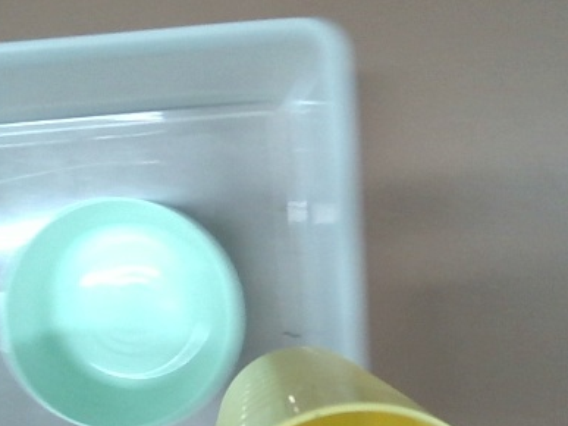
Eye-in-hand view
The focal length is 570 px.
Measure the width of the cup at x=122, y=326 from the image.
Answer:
~0.131 meters
